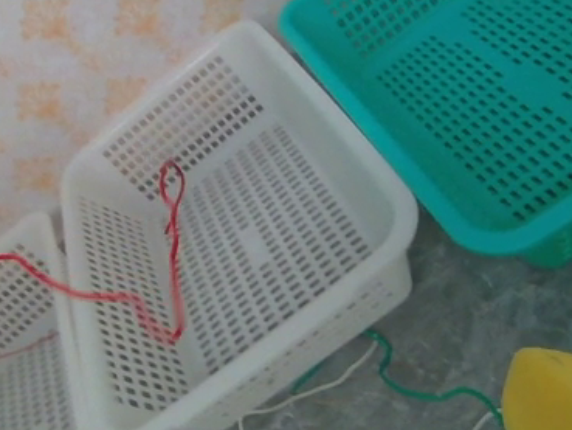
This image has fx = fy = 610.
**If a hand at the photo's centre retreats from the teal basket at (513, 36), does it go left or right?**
left

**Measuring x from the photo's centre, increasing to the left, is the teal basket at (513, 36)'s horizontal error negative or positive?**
negative

